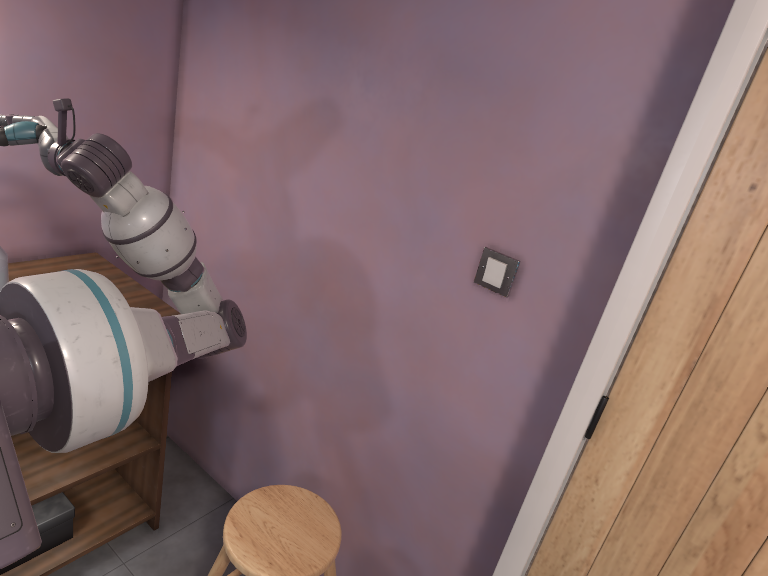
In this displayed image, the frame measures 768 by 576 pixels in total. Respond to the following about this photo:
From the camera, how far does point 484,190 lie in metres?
1.140

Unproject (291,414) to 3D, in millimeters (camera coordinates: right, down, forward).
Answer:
(-288, 394, 1664)

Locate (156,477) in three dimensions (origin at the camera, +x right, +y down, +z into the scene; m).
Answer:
(-0.712, 0.593, 1.673)

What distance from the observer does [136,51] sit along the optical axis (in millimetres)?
1572

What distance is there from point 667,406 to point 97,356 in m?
0.866

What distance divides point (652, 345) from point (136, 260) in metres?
0.926

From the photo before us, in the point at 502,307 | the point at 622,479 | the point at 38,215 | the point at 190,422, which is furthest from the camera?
the point at 190,422

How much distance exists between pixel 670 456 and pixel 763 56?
0.631 m

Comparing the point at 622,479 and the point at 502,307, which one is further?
the point at 502,307

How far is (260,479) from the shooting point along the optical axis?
1.827m

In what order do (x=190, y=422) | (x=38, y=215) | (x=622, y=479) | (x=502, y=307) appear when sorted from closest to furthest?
(x=622, y=479) → (x=502, y=307) → (x=38, y=215) → (x=190, y=422)

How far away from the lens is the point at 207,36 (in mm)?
1583

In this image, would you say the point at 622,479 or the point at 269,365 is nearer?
the point at 622,479

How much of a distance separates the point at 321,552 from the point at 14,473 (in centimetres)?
90.4

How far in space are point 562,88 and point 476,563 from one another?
111.7 cm

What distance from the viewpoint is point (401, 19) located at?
1.186m

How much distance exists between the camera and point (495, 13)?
41.64 inches

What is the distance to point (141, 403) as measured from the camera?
706 millimetres

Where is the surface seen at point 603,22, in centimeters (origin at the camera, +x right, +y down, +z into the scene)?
(38.8, -47.0, 94.6)

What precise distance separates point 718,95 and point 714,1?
20.0 cm

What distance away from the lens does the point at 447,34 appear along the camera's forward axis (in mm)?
1127

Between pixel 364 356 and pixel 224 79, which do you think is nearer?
pixel 364 356

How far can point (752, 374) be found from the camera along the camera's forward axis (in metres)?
0.814
